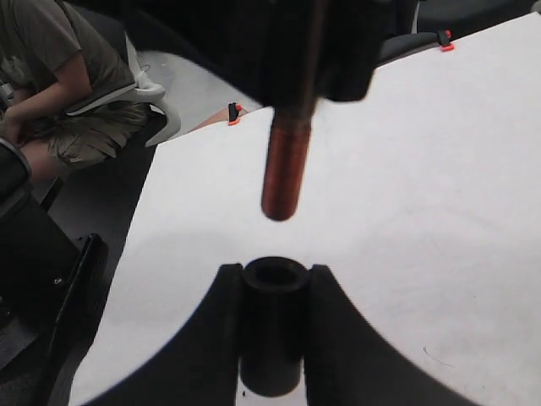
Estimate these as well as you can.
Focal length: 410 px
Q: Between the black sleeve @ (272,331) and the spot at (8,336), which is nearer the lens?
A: The black sleeve @ (272,331)
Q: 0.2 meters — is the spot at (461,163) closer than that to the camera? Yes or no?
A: No
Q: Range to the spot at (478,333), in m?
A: 0.262 meters
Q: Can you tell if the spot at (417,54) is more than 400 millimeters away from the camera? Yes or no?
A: Yes
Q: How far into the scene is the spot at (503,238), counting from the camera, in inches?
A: 12.2 inches
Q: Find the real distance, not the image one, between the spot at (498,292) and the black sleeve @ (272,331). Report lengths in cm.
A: 22.9 centimeters
